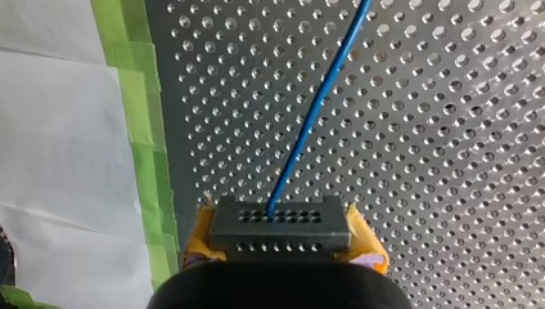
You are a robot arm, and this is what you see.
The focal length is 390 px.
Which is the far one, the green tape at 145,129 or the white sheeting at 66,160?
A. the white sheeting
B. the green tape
A
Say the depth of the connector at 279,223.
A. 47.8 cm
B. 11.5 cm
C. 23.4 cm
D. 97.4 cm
B
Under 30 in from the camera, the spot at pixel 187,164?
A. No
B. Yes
B
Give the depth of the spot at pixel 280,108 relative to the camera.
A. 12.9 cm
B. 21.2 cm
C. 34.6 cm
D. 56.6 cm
C
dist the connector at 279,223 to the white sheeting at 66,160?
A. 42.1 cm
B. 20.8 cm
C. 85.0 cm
A
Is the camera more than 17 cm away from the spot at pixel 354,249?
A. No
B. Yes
A
